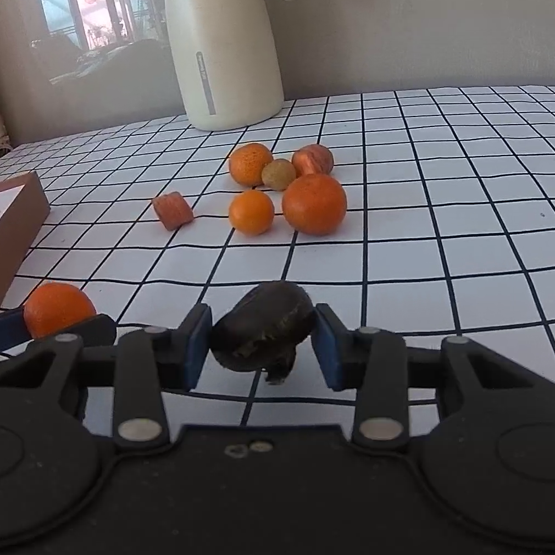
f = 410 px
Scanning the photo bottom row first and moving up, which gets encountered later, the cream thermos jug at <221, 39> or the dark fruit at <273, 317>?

the cream thermos jug

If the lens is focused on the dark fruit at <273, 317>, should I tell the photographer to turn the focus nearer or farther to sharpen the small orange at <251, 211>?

farther

